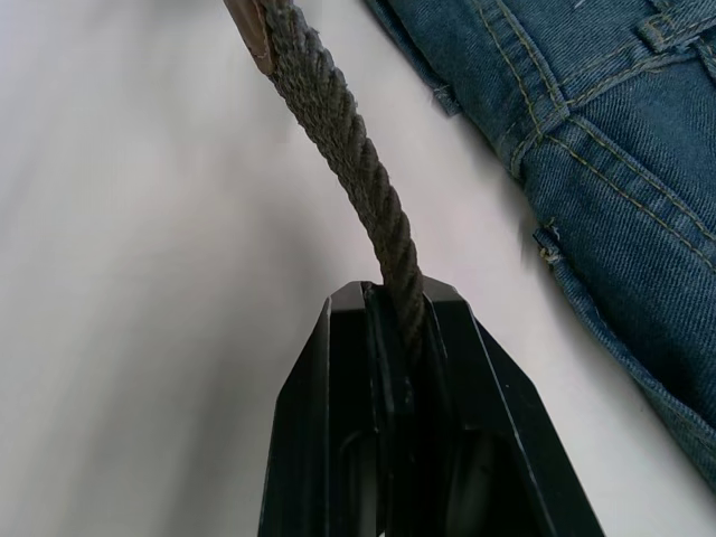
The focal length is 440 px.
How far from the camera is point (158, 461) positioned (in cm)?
13.0

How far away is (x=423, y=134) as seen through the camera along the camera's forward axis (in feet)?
0.56

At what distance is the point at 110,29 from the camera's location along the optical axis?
186mm

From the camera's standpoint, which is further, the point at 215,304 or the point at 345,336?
the point at 215,304

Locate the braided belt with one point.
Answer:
[337,147]

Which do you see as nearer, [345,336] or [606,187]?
[345,336]

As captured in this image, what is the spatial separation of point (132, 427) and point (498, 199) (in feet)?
0.47

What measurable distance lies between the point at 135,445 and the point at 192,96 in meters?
0.13

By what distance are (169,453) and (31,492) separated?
4.1cm

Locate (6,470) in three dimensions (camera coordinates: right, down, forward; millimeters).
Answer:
(-106, 62, 129)

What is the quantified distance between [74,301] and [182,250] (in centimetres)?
4.0

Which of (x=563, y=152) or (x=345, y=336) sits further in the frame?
(x=563, y=152)

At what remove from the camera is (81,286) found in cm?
14.9

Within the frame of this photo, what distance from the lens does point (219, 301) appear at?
5.79 inches

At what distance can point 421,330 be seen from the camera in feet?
0.23

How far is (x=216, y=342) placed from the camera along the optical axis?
142 millimetres

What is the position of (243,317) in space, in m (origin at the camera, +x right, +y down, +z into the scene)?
(-0.039, 0.017, 0.145)

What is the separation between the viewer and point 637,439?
0.440 feet
